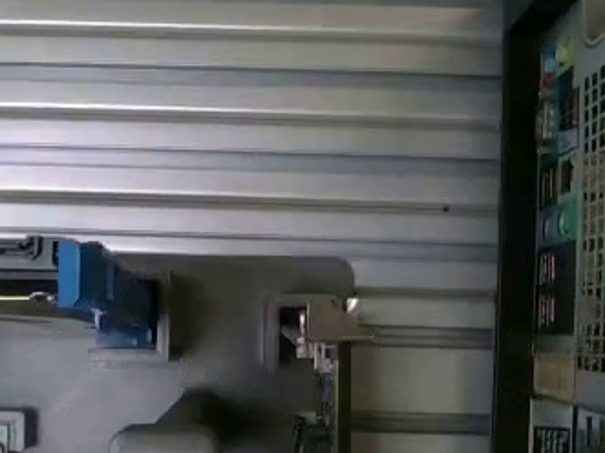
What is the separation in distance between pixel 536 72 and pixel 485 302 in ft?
0.342

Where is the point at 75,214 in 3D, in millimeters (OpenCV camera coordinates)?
(-107, -6, 333)

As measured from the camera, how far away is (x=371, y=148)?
0.349 meters

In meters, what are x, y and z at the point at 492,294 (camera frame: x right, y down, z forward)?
(0.088, 0.033, 0.343)

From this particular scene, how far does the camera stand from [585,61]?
293 mm

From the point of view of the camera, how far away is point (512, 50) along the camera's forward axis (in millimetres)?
339

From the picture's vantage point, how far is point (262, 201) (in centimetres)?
34.1

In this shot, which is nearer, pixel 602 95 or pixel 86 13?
pixel 602 95

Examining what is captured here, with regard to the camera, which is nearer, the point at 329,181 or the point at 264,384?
the point at 264,384

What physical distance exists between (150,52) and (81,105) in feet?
0.136

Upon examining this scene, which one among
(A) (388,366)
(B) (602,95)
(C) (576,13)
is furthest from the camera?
(A) (388,366)

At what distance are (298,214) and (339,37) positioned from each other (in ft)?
0.285

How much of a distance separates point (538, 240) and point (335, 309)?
0.148 m

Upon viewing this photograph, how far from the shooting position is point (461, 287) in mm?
342

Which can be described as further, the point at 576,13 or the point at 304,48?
the point at 304,48

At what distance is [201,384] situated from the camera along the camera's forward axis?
1.048ft

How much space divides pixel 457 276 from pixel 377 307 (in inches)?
1.58

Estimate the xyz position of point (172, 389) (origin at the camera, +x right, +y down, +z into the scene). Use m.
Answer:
(-0.059, 0.074, 0.318)

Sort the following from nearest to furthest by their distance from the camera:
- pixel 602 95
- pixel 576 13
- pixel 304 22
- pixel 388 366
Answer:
pixel 602 95
pixel 576 13
pixel 388 366
pixel 304 22

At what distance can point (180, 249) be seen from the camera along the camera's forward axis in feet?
1.100

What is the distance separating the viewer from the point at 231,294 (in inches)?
12.92

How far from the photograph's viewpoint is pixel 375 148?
0.350 m

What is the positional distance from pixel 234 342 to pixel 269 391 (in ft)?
0.090
